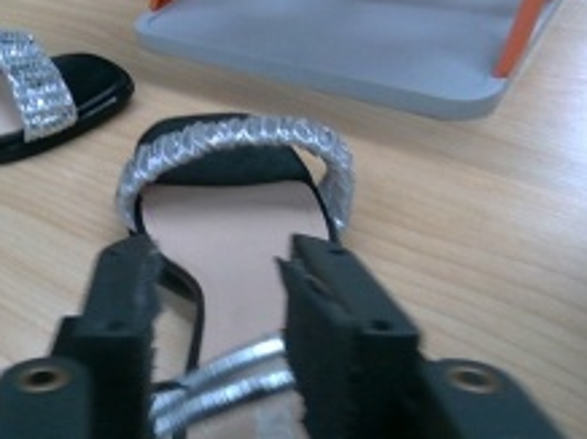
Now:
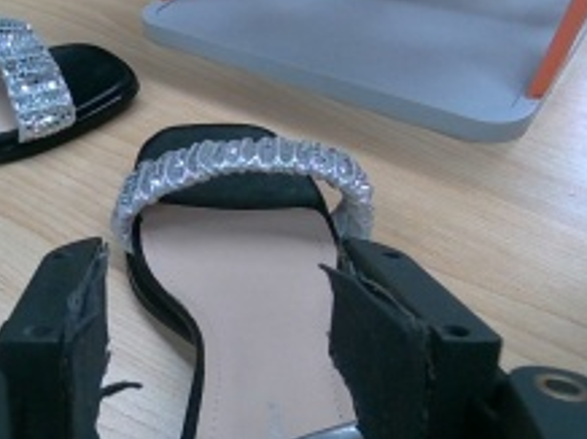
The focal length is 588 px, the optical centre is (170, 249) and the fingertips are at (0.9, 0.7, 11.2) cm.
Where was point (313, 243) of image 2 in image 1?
[301, 211]
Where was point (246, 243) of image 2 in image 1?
[239, 214]
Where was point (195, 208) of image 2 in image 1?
[191, 187]
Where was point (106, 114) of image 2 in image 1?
[105, 114]
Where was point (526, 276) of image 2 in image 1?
[499, 231]
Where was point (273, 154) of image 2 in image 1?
[259, 128]
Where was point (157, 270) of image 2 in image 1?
[159, 242]
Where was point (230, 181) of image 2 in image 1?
[222, 158]
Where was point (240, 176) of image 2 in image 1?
[231, 151]
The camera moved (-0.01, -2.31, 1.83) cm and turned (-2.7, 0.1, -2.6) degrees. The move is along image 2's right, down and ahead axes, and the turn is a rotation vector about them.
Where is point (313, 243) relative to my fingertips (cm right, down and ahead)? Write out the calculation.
Same point in image 1: (301, 211)
Lens distortion: small
With the camera's turn undone = (301, 211) rotated by (2.7, -0.1, 2.6) degrees = (303, 189)
Parallax in y = 189 - 243 = -54 px
Pixels from centre = 189 - 249 = -60 px
Depth = (focal length × move down - pixels from centre × move ahead) / parallax = (588 × (-2.31) - (-60) × 1.83) / (-54) = (-1358.28 - (-109.8)) / (-54) = -1248.48 / (-54) = 23.1 cm
Right of the camera = (x - centre x) × depth / focal length = (313 - 170) × 23.1 / 588 = 5.6 cm
Down from the camera = (y - centre y) × depth / focal length = (243 - 249) × 23.1 / 588 = -0.2 cm
From the fingertips = (right, down, depth) - fingertips = (5.6, -0.2, 23.1) - (0.9, 0.7, 11.2) = (4.7, -0.9, 11.9) cm
Between the fingers? no
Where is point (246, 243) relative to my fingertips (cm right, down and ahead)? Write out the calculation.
Same point in image 1: (239, 214)
Lens distortion: small
With the camera's turn undone = (239, 214) rotated by (2.7, -0.1, 2.6) degrees = (240, 189)
Parallax in y = 189 - 243 = -54 px
Pixels from centre = 189 - 249 = -60 px
Depth = (focal length × move down - pixels from centre × move ahead) / parallax = (588 × (-2.31) - (-60) × 1.83) / (-54) = (-1358.28 - (-109.8)) / (-54) = -1248.48 / (-54) = 23.1 cm
Right of the camera = (x - centre x) × depth / focal length = (246 - 170) × 23.1 / 588 = 3.0 cm
Down from the camera = (y - centre y) × depth / focal length = (243 - 249) × 23.1 / 588 = -0.2 cm
From the fingertips = (right, down, depth) - fingertips = (3.0, -0.2, 23.1) - (0.9, 0.7, 11.2) = (2.1, -0.9, 11.9) cm
Between the fingers? no
